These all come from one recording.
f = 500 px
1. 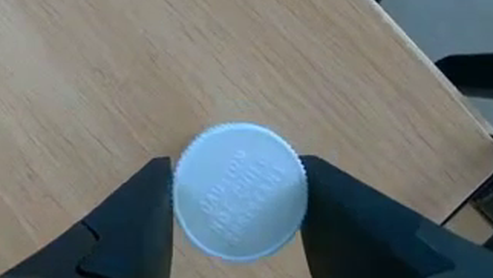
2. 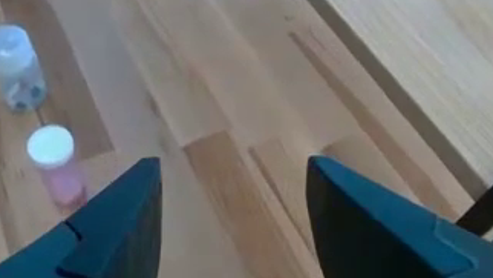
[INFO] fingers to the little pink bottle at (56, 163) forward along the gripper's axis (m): 0.160
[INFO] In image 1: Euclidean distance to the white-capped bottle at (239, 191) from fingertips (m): 0.015
